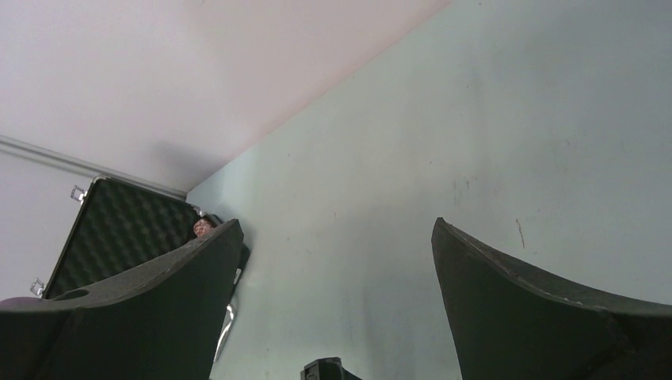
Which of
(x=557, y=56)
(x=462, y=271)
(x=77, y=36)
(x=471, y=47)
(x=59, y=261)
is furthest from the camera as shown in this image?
(x=59, y=261)

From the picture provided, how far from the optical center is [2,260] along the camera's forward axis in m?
0.72

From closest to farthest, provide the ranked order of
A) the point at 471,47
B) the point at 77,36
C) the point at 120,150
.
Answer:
the point at 471,47 < the point at 77,36 < the point at 120,150

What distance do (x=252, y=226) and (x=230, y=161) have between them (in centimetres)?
26.1

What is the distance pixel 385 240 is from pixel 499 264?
0.29 metres

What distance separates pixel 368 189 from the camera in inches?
17.13

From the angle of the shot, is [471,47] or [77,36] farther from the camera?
[77,36]

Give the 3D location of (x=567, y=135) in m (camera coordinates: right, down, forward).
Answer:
(0.188, -0.045, 0.279)

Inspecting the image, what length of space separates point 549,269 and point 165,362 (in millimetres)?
268

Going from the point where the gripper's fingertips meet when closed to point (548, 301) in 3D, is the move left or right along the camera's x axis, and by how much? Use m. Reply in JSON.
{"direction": "right", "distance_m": 0.045}

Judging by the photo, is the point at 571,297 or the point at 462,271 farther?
the point at 462,271

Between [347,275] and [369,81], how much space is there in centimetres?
28.4

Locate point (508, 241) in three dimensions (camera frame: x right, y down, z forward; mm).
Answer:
(143, 43, 287)

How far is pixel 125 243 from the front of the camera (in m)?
0.69

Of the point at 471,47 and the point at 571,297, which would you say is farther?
the point at 471,47

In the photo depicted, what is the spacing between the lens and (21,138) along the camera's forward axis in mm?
774

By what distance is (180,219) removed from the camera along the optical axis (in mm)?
729

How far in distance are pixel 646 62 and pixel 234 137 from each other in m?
0.66

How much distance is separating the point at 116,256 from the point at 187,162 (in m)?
0.27

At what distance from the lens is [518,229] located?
284mm

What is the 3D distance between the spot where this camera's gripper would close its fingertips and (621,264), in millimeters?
210

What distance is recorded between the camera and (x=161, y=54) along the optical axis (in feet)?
1.76

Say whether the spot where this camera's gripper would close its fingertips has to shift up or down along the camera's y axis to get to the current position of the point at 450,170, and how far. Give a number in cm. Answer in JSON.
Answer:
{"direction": "up", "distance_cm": 3.7}

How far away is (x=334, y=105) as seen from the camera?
1.835 ft

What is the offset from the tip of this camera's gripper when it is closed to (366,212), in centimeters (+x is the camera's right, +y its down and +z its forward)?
(3.6, 1.1, 27.4)

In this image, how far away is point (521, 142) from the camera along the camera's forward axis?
30.6cm

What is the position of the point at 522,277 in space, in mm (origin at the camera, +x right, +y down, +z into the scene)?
(47, 22, 86)
